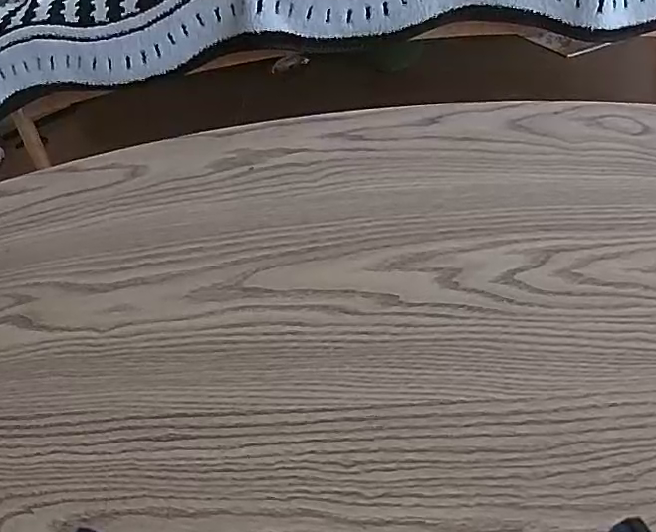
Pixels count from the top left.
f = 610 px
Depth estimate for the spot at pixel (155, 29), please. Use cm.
102.0 cm
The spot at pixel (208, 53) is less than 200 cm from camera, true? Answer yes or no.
Yes
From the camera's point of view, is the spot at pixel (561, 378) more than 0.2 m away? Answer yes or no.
Yes
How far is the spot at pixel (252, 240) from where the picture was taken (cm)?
42.1 cm
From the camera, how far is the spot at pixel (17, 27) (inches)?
40.8 in
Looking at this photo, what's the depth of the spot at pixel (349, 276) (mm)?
378 mm
